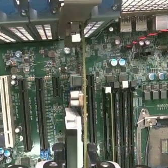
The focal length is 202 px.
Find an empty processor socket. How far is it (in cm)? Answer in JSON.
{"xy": [164, 145], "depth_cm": 25.7}
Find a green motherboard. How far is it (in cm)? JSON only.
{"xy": [146, 66], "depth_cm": 24.8}
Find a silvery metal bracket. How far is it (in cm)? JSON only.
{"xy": [77, 9], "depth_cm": 12.5}
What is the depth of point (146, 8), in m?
0.198
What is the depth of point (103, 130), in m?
0.253
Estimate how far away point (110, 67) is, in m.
0.247
